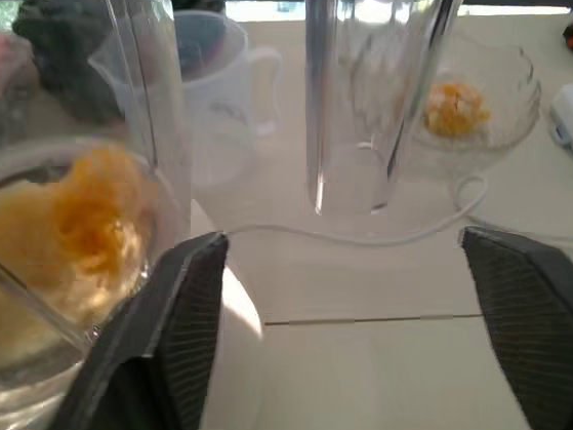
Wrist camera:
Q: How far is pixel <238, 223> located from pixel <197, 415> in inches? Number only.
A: 9.7
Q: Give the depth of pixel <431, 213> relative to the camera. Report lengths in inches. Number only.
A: 12.8
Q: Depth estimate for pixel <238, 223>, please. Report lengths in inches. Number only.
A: 12.3
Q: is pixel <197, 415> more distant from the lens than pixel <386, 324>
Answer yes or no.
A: no
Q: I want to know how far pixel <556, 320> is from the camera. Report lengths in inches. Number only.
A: 2.6
